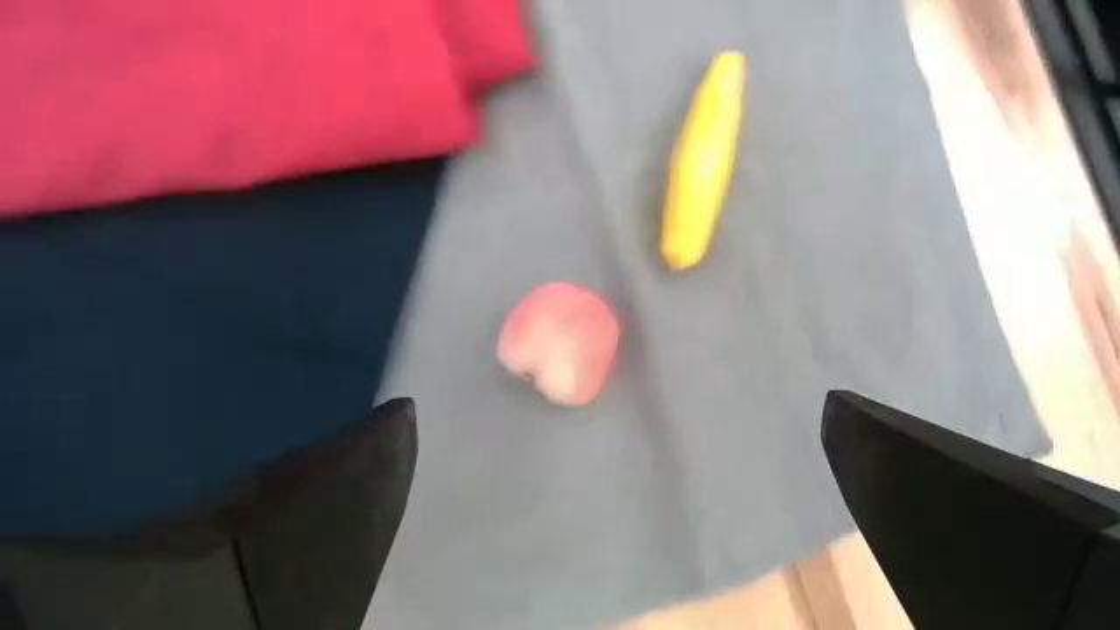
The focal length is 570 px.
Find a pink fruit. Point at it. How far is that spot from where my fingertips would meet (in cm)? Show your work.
Where the fingertips would meet: at (618, 420), depth ≈ 11.0 cm
Pink fruit: at (559, 342), depth ≈ 14.9 cm
Ahead = object depth − fingertip depth = 14.9 − 11.0 = 3.9 cm
Right of the fingertips ≈ -1.2 cm
Down from the fingertips ≈ -1.3 cm
Distance = √(ahead² + right² + down²) = √(3.9² + (-1.2)² + (-1.3)²) = 4.3 cm
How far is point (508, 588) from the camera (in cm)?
16.3
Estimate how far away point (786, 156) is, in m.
0.183
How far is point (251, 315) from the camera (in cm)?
15.9
